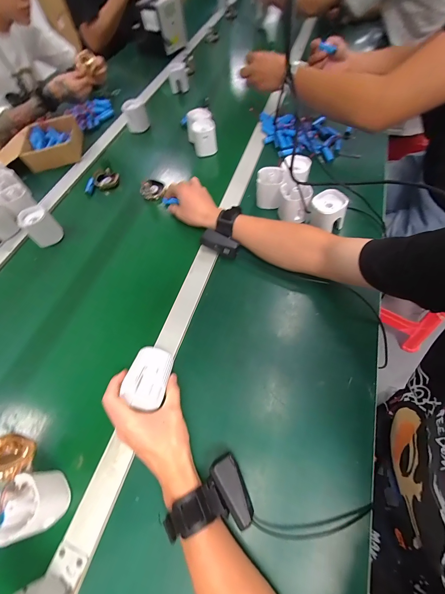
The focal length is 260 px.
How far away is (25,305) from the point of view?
545mm

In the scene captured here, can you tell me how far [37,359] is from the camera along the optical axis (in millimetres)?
524

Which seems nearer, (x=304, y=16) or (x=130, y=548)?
(x=130, y=548)

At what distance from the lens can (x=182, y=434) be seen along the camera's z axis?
32.5 centimetres

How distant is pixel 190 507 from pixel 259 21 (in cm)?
197.0

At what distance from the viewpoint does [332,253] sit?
1.346ft

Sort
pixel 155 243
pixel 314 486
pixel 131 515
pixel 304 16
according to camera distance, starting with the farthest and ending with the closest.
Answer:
1. pixel 304 16
2. pixel 155 243
3. pixel 131 515
4. pixel 314 486

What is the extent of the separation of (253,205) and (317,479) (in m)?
0.54

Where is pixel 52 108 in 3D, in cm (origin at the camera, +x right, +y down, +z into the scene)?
(-56.4, -62.2, 87.3)

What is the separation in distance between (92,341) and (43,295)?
0.459ft

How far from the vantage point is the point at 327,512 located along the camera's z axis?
12.19 inches

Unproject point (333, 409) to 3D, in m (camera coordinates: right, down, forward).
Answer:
(0.156, 0.158, 0.371)

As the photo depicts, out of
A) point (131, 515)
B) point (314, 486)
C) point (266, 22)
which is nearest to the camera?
point (314, 486)

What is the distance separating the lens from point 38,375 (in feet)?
1.69

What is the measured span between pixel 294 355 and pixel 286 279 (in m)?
0.14

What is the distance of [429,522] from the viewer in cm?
35.6

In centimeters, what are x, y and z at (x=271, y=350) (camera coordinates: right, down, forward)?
(7.8, 8.4, 41.9)

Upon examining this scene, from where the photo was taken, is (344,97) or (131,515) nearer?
(131,515)

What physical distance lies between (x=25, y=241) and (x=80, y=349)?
0.27m

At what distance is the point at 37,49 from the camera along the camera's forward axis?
1.03 m

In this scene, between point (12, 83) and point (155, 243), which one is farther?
point (12, 83)

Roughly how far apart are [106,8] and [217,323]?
5.262 feet

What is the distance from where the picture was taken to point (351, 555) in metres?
0.29
